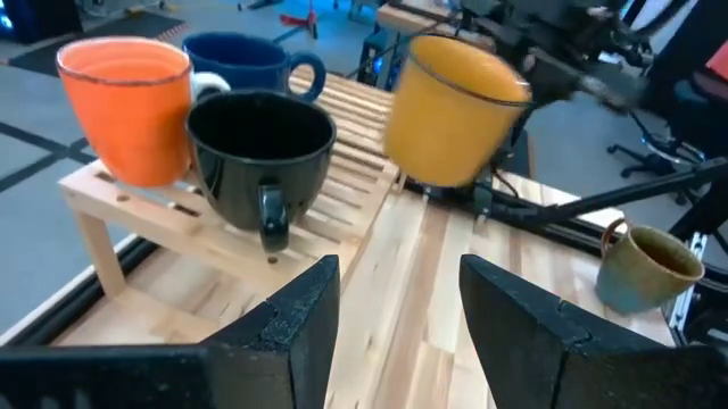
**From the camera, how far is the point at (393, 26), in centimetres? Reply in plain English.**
As far as I can tell, the point at (393, 26) is 188 cm from the camera.

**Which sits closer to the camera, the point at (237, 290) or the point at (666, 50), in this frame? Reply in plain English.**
Of the point at (237, 290) and the point at (666, 50), the one in front from the camera's view is the point at (237, 290).

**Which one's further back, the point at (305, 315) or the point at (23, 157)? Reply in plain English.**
Of the two, the point at (305, 315) and the point at (23, 157), the farther is the point at (23, 157).

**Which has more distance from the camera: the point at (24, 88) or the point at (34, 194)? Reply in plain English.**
Ranking the point at (34, 194) and the point at (24, 88) by depth, the farther comes out as the point at (24, 88).

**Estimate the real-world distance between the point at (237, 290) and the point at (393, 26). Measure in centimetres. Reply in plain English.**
Measured in 3D, the distance from the point at (237, 290) to the point at (393, 26) is 177 cm.

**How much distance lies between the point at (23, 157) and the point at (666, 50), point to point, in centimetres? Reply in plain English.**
Measured in 3D, the distance from the point at (23, 157) to the point at (666, 50) is 510 cm.

